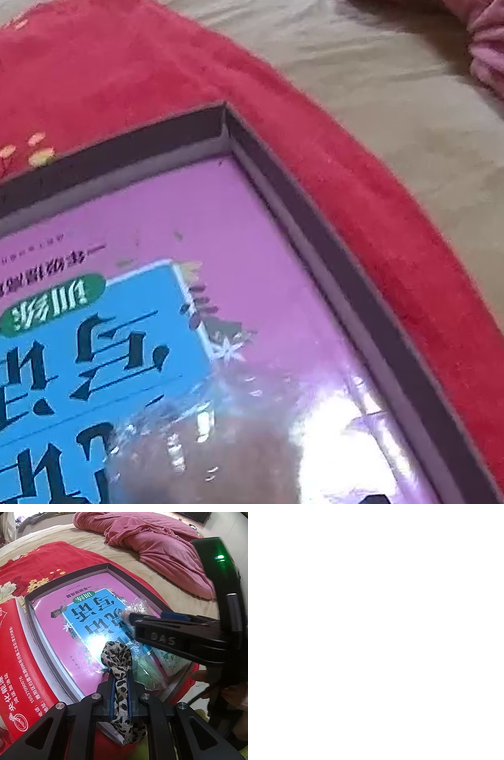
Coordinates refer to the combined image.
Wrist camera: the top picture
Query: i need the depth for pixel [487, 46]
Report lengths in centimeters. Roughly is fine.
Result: The camera is 29 centimeters from pixel [487, 46].
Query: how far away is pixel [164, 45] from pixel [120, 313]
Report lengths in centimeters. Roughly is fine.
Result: Estimated: 27 centimeters.
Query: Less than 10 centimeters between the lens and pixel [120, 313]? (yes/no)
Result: no
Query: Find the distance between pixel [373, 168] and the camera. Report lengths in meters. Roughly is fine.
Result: Pixel [373, 168] sits about 0.23 meters away.
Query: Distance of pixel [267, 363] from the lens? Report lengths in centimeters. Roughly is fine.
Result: Somewhere near 17 centimeters.
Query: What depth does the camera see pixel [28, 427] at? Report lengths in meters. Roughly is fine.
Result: Roughly 0.17 meters.
